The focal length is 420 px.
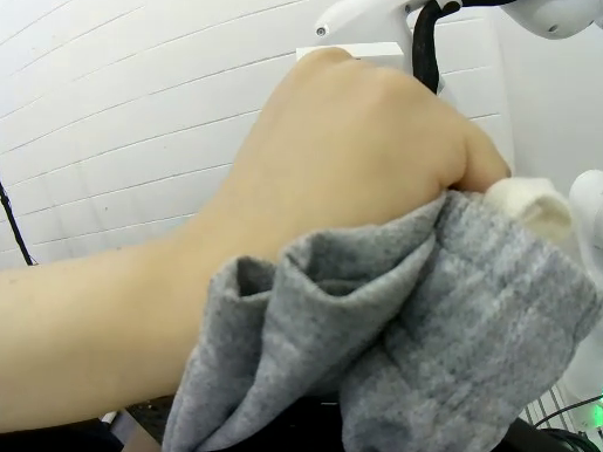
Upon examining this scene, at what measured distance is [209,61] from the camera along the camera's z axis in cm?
165.4

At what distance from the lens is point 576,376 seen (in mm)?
618

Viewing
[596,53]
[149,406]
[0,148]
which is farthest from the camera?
[0,148]

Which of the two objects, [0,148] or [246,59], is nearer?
[246,59]

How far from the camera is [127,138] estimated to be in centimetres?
181.1

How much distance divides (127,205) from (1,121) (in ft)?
3.02

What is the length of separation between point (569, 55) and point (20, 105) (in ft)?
8.39

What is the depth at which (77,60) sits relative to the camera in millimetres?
1686

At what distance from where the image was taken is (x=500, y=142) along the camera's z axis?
5.073ft

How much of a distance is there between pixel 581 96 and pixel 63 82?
90.50 inches

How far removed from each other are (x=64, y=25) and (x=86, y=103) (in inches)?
15.91

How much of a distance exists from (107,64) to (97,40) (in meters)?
0.13

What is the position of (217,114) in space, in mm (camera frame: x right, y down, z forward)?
(-358, -472, 1730)

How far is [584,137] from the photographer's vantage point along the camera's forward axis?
4.762ft

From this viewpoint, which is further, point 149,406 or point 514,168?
point 514,168

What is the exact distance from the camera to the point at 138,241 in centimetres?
199.4

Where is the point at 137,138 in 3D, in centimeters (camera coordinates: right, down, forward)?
(-74.8, -39.5, 180.7)

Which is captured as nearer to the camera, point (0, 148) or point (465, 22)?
point (465, 22)

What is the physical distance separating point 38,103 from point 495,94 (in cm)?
211.5

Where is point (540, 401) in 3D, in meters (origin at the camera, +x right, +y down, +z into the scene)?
(0.435, 0.322, 0.644)

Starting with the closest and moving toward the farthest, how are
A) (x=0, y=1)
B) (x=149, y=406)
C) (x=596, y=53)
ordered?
(x=149, y=406)
(x=596, y=53)
(x=0, y=1)

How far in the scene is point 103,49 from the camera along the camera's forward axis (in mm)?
1657

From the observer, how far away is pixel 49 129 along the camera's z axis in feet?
6.04
